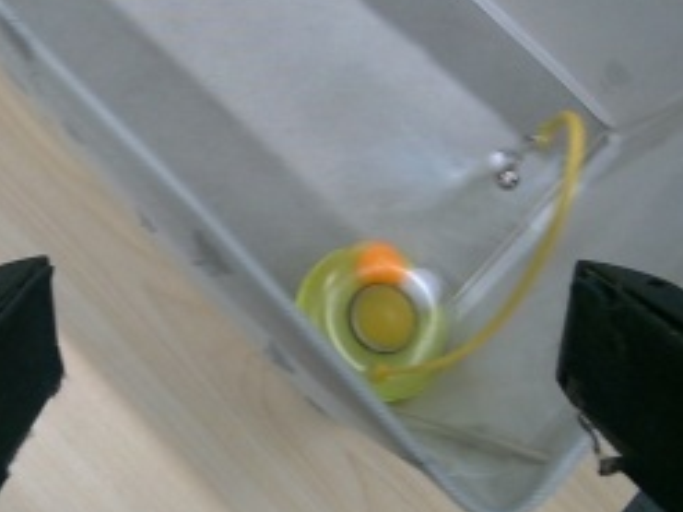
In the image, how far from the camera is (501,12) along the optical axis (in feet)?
1.381

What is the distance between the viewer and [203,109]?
379 mm

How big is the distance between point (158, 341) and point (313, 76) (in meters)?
0.198

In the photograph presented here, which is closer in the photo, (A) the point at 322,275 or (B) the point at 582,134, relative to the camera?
(A) the point at 322,275

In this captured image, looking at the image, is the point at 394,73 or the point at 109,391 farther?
the point at 394,73

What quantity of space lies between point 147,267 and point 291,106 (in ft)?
0.455

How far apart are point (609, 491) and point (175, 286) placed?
29.1cm

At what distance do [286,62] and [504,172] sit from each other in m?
0.159

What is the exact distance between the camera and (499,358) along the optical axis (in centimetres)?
29.3

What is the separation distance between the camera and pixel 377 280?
0.317 meters

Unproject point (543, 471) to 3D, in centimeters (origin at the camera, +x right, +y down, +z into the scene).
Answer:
(6.1, 6.7, 19.6)

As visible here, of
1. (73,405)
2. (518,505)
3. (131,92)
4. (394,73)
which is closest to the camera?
(518,505)

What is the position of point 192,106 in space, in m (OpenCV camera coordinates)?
(-0.097, -0.097, 0.378)

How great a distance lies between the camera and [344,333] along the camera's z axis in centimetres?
30.9

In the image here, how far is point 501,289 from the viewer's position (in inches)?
14.70

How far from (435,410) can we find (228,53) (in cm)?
25.5

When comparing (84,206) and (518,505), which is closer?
(518,505)

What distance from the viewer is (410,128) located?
0.400 metres

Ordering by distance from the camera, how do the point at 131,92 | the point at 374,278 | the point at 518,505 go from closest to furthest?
1. the point at 518,505
2. the point at 374,278
3. the point at 131,92

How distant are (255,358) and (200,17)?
0.225m

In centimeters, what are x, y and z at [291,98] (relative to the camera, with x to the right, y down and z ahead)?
(-3.3, -10.3, 39.0)

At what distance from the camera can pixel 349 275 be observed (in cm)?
31.7

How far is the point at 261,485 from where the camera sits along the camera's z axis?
354mm
